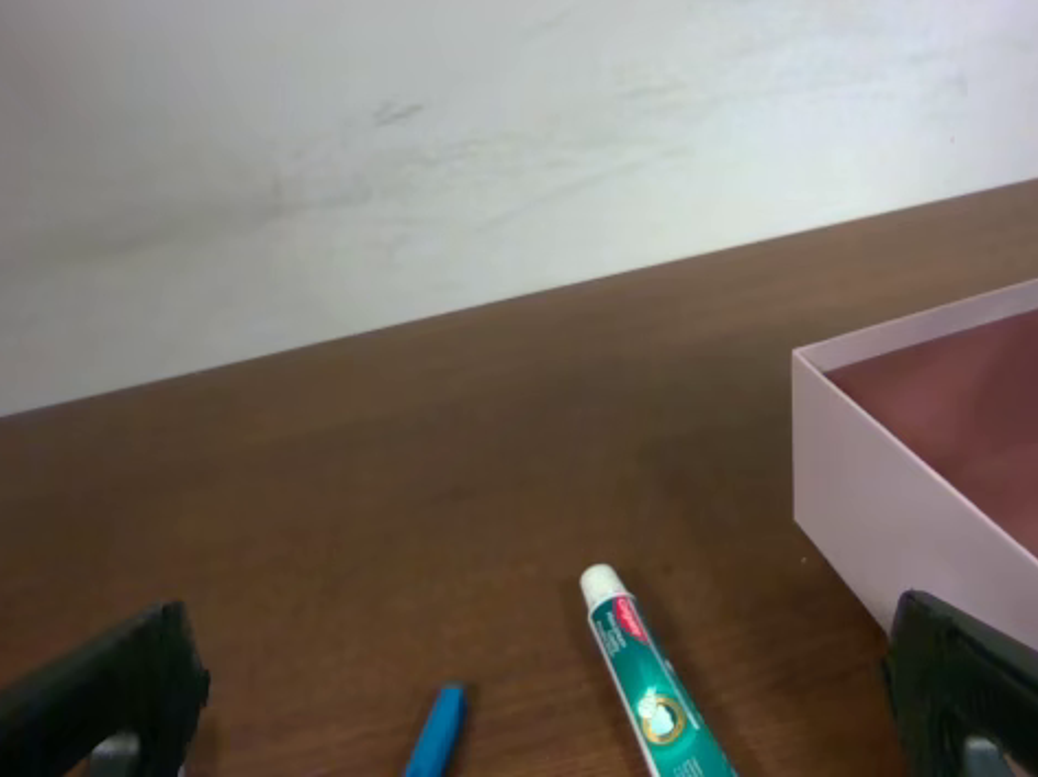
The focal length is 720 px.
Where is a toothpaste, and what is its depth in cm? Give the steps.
Location: (670, 725)
Edge pixels: (621, 695), (671, 666)
Size in the image = √((671 - 621)² + (695 - 666)²) = 58 px
Actual size ≈ 2.0 cm
Distance from the camera = focal length · actual size / size in the image = 720 · 2.0 / 58 = 24.8 cm
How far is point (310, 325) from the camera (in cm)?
60.3
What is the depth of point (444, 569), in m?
0.351
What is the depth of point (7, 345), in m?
0.575
